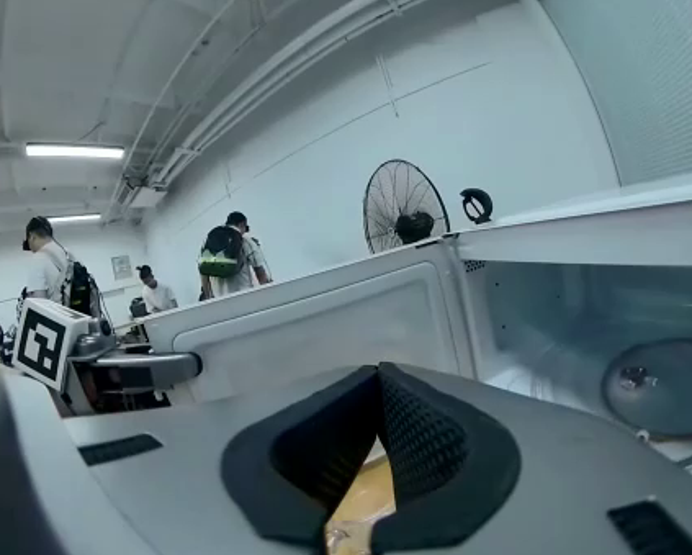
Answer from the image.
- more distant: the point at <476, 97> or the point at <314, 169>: point at <314, 169>
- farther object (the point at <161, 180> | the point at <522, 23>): point at <161, 180>
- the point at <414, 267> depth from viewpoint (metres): 0.27
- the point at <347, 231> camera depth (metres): 2.20
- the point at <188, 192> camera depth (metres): 3.50
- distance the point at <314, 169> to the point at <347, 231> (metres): 0.71
